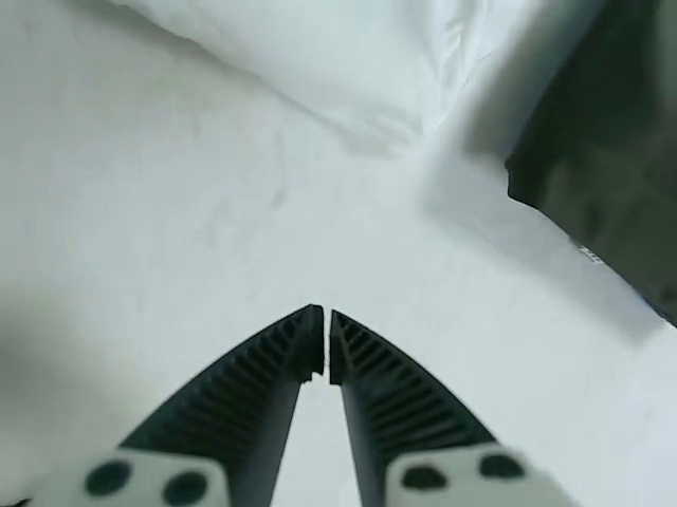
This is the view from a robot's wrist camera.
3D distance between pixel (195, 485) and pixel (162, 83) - 190 mm
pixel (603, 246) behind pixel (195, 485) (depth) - 145 mm
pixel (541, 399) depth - 268 mm
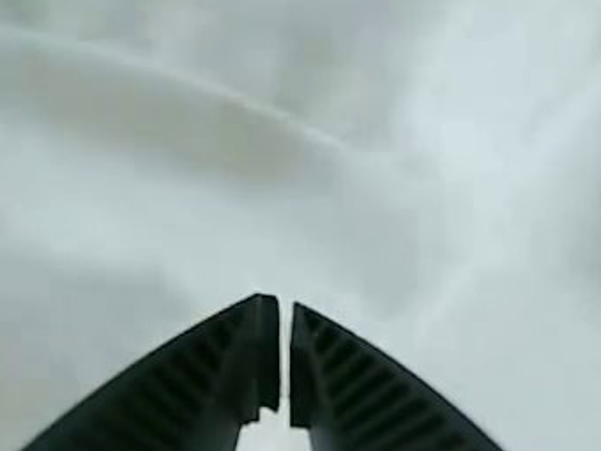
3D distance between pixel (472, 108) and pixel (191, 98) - 56 mm
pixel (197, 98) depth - 156 mm
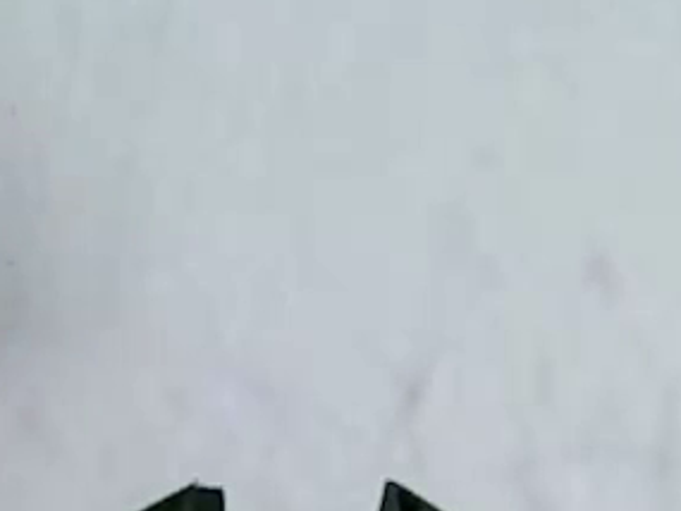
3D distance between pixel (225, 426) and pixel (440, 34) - 92 mm
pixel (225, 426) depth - 210 mm
